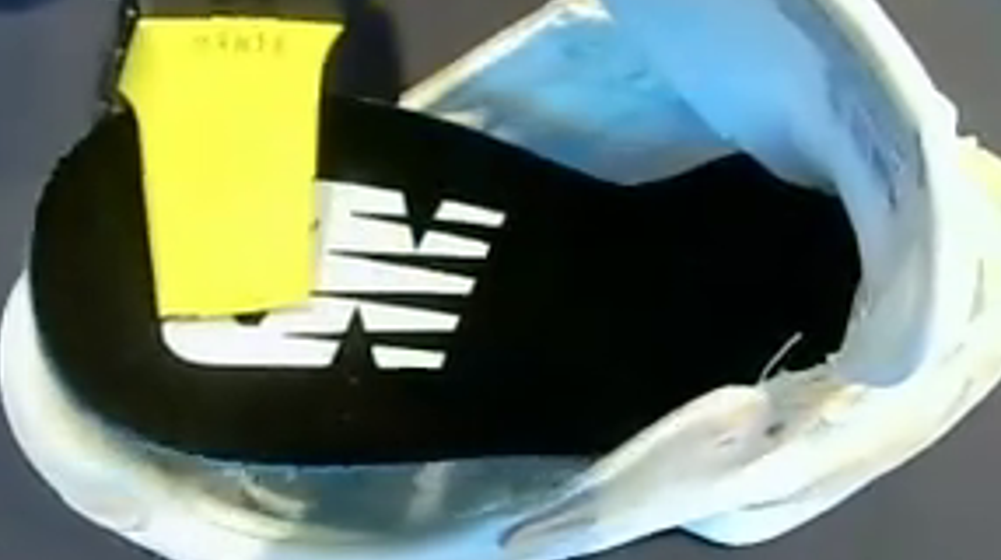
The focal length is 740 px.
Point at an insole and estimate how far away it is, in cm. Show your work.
Position in the image: (516, 306)
Edges: (444, 124), (444, 456)
Size in the image = 456 - 124 = 332 px
Actual size ≈ 6.3 cm
Depth = focal length × actual size / size in the image = 740 × 6.3 / 332 = 14.0 cm
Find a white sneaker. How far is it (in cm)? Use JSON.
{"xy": [435, 421], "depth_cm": 12.9}
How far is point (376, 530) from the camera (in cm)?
13.0
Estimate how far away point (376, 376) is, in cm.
12.5
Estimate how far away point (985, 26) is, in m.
0.25
